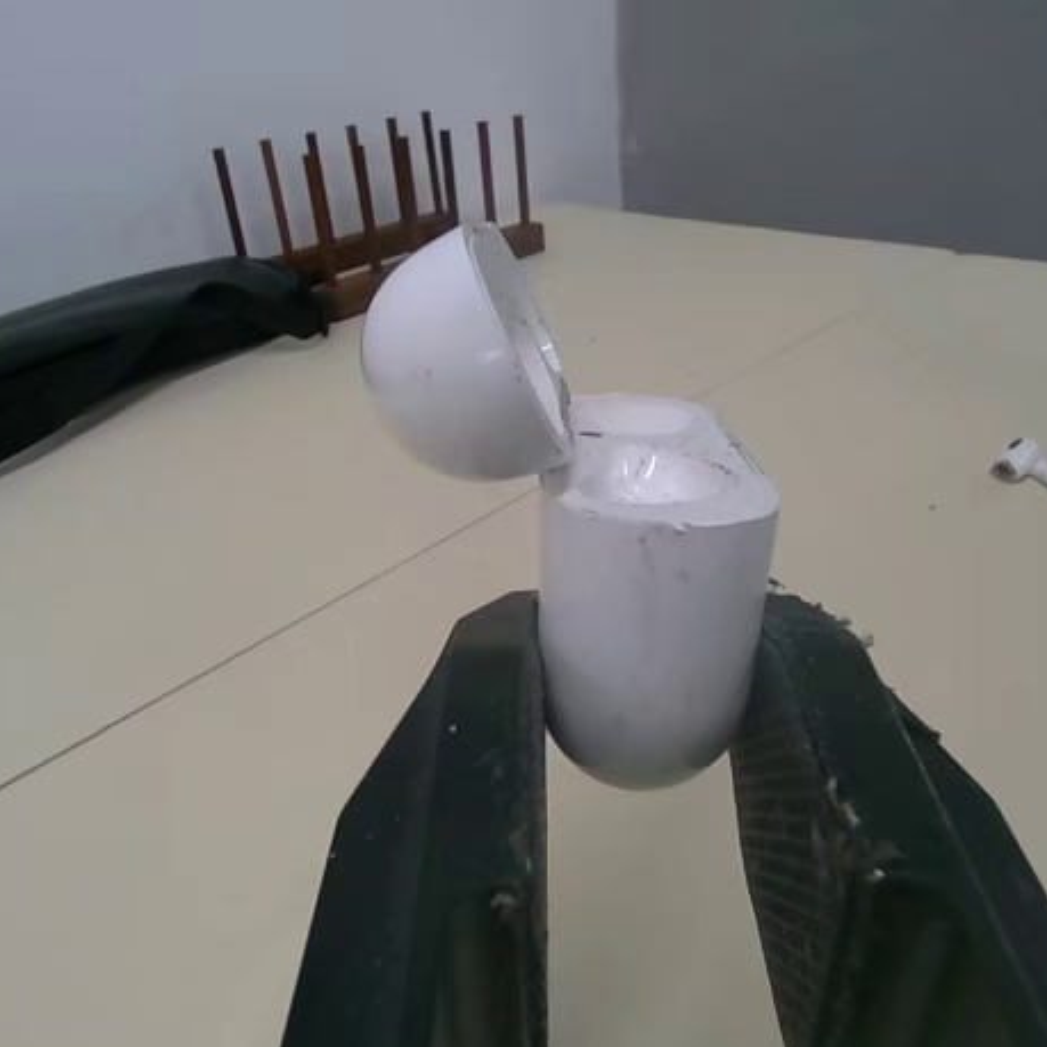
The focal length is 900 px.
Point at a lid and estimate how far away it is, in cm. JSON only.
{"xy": [459, 359], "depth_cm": 7.0}
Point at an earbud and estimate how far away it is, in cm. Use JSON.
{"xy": [1023, 457], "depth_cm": 31.7}
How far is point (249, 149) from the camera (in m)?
0.632
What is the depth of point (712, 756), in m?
0.082
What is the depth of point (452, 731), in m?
0.068
